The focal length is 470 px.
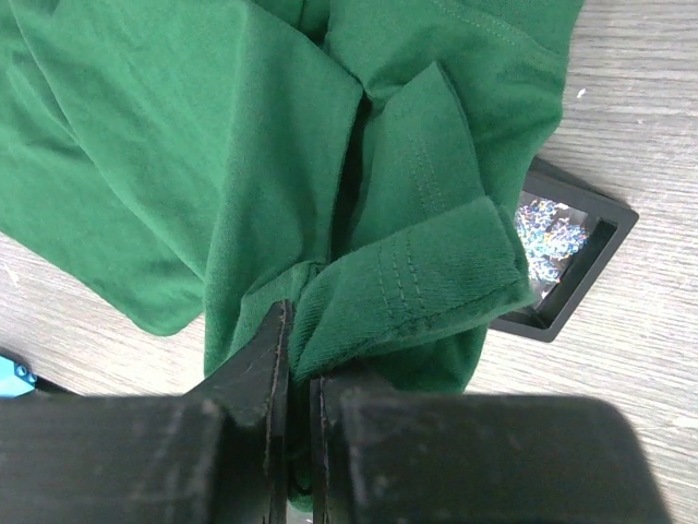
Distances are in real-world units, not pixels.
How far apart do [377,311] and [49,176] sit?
1.119 ft

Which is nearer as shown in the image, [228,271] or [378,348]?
[378,348]

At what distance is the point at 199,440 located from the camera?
0.03m

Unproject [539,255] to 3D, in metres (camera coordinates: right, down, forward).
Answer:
(0.088, -0.003, 0.228)

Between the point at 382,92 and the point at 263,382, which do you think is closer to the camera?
the point at 263,382

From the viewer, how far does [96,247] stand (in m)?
0.34

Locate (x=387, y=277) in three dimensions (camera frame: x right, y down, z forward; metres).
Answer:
(0.007, 0.003, 0.094)

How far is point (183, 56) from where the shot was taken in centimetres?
24.2

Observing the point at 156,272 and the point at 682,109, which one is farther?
the point at 156,272

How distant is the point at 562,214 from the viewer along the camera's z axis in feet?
0.72

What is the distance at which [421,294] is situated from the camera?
0.09m

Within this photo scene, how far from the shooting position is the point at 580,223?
218 mm

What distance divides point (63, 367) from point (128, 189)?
0.743 ft

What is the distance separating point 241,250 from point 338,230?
0.145 feet

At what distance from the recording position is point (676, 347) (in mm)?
229

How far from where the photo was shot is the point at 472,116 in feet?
0.63

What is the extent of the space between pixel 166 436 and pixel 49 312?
0.44 metres

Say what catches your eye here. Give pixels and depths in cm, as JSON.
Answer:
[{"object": "black square tray", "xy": [543, 323], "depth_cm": 23.7}]
